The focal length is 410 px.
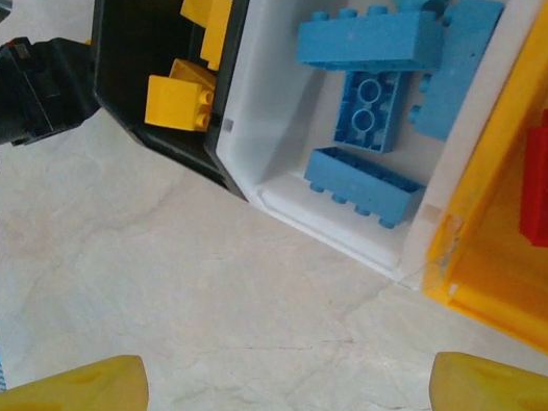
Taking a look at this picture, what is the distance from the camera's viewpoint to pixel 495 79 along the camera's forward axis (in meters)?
0.145

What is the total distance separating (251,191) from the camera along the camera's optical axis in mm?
249

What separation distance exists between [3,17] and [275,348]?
317 millimetres

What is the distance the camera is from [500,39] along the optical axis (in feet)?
0.468

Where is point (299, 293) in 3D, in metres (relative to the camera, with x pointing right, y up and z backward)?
(0.019, -0.067, -0.305)

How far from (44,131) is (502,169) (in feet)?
0.962

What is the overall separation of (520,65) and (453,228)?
0.063 meters

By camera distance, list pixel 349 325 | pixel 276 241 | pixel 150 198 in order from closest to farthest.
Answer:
pixel 349 325 → pixel 276 241 → pixel 150 198

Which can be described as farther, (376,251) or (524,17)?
(376,251)

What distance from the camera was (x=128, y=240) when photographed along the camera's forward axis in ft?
1.350

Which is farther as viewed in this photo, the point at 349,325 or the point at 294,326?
the point at 294,326

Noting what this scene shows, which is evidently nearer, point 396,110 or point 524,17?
point 524,17

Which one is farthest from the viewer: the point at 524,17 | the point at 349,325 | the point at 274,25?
the point at 349,325

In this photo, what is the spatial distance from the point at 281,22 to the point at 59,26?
319 mm

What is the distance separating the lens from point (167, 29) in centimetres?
29.8

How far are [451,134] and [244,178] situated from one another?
0.118m

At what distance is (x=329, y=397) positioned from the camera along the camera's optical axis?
30.5cm

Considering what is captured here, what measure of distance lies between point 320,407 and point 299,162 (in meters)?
0.191

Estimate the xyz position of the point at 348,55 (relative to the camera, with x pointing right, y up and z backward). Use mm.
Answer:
(35, 69, -191)

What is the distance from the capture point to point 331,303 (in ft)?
0.953

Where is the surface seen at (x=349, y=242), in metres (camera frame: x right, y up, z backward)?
(0.043, -0.021, -0.231)

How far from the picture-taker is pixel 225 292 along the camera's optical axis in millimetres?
349

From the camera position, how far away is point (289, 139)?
251mm
